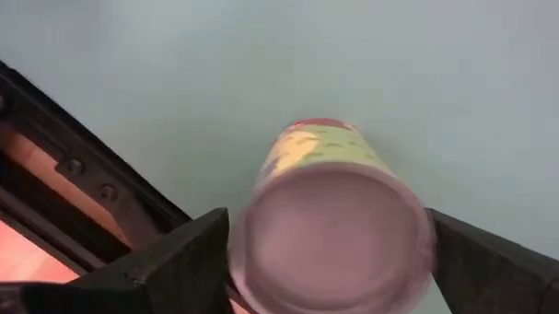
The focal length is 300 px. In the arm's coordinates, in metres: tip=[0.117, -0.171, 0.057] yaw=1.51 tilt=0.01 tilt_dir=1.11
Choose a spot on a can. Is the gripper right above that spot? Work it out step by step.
Can: at (331, 229)
Spot straight below the gripper: (325, 220)
Gap right in the image ≈ 0.001 m
Gap up in the image ≈ 0.004 m
Image right, in the arm's axes = (cos(yaw), sin(yaw)) = (cos(1.51), sin(1.51)) = (0.061, 0.998)
Image up, in the arm's axes = (-sin(yaw), cos(yaw)) = (-0.998, 0.061)
Move = gap right * image right + gap up * image up = 0.001 * (0.061, 0.998) + 0.004 * (-0.998, 0.061) = (-0.004, 0.001) m
New position = tip + move = (0.117, -0.171) + (-0.004, 0.001) = (0.113, -0.170) m
Distance to move = sqrt((-0.004)^2 + 0.001^2) = 0.004 m
Lined up (within 0.02 m)? 0.004 < 0.02, so yes
